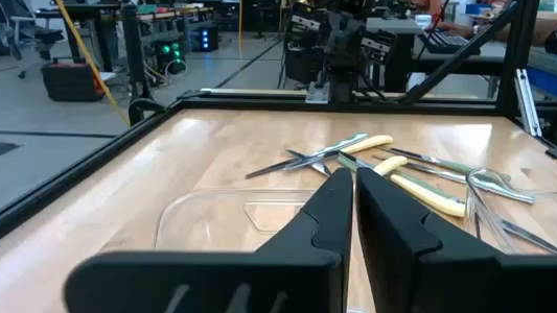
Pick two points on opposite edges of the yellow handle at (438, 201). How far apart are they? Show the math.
True span ≈ 9.7 cm
Opposite edges: (394, 182), (464, 213)
Apparent span = √((464 - 394)² + (213 - 182)²) = 77 px
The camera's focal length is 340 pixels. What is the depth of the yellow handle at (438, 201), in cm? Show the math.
Depth = focal length × true span / apparent span = 340 × 9.7 / 77 = 42.8 cm
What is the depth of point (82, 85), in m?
3.993
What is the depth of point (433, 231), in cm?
6.6
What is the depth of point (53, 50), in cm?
520.8
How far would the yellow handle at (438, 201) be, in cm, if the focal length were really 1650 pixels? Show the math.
Depth = focal length × true span / apparent span = 1650 × 9.7 / 77 = 207.9 cm
